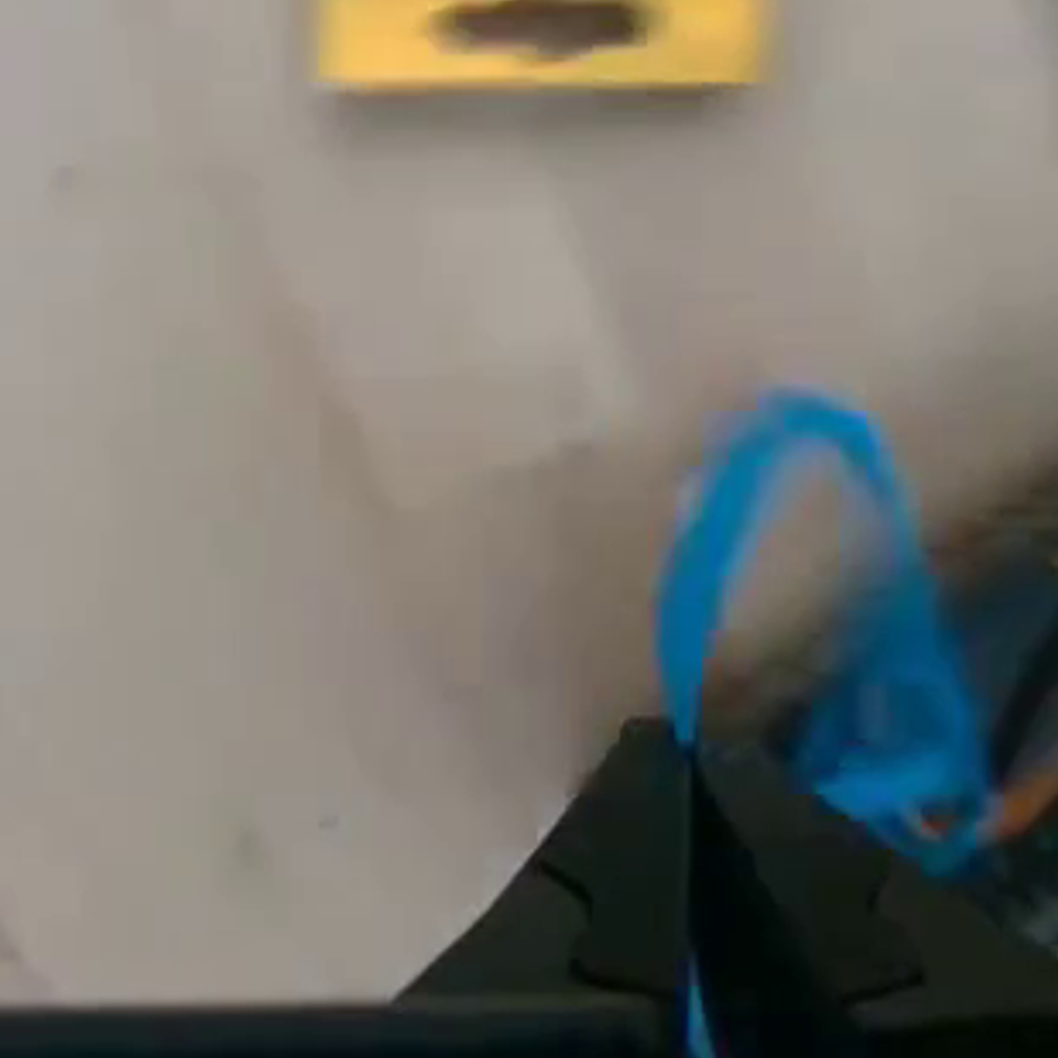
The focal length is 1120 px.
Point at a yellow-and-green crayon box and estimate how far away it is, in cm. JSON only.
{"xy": [422, 29], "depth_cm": 16.8}
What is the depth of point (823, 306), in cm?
19.8
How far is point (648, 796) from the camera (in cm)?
8.6
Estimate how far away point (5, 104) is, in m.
0.173
